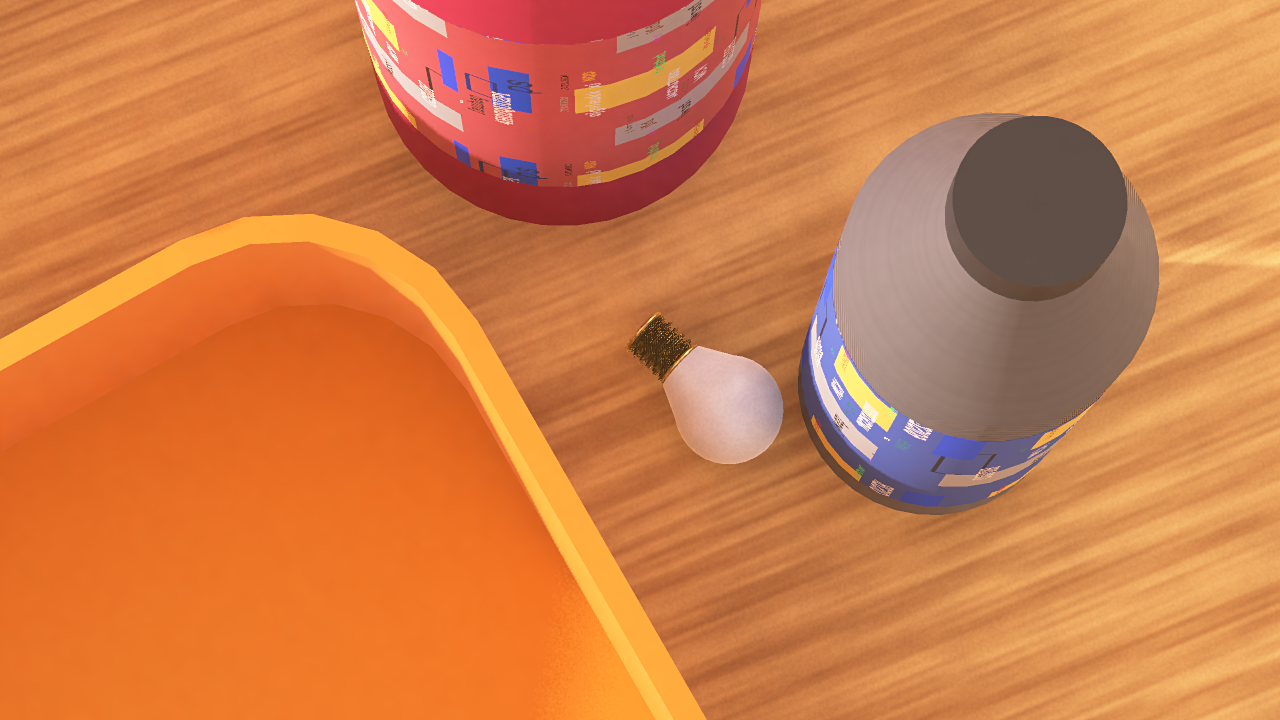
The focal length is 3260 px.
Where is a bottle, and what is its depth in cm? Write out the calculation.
Location: (975, 309)
Edges: (853, 204), (1084, 412)
Size in the image = √((1084 - 853)² + (412 - 204)²) = 311 px
Actual size ≈ 5.8 cm
Distance = focal length × actual size / size in the image = 3260 × 5.8 / 311 = 60.8 cm
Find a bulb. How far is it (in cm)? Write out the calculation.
Location: (711, 394)
Edges: (643, 324), (767, 447)
Size in the image = √((767 - 643)² + (447 - 324)²) = 175 px
Actual size ≈ 3.9 cm
Distance = focal length × actual size / size in the image = 3260 × 3.9 / 175 = 72.7 cm
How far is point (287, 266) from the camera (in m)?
0.697
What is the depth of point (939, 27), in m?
0.757
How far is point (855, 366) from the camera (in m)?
0.628
